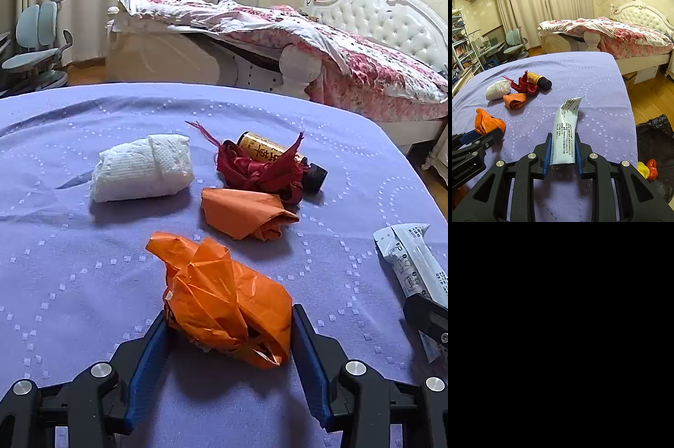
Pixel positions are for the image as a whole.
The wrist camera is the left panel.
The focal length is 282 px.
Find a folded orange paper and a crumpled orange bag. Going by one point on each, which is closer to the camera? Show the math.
Folded orange paper: at (249, 211), depth ≈ 15.1 cm
Crumpled orange bag: at (226, 300), depth ≈ 9.6 cm
Compare the depths: 9.6 < 15.1
Closer: crumpled orange bag
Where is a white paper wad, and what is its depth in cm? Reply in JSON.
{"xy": [144, 167], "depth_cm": 15.2}
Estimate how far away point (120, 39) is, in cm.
133.3
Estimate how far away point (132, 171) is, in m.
0.150
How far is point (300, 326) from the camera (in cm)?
9.9
